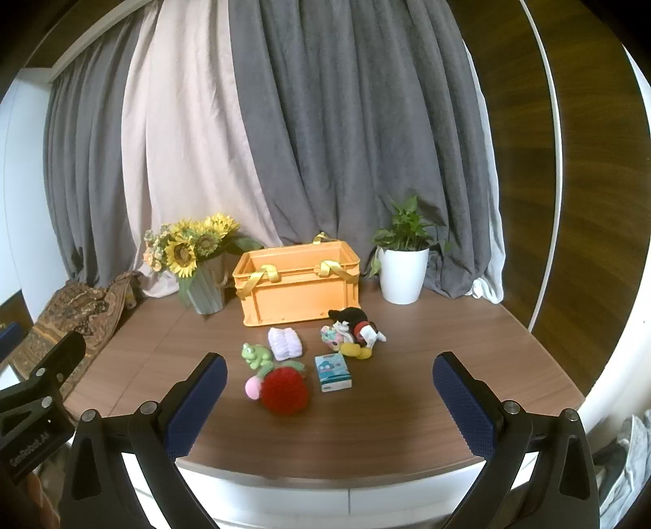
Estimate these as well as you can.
Input: Suppose a depth sensor's output is colored so far things are bright and near things are dark. Which of the blue tissue pack or the white potted plant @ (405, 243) shows up darker?
Output: the blue tissue pack
Input: Would the claim that the orange crate @ (304, 281) is larger than the blue tissue pack be incorrect for the real objects?
Output: no
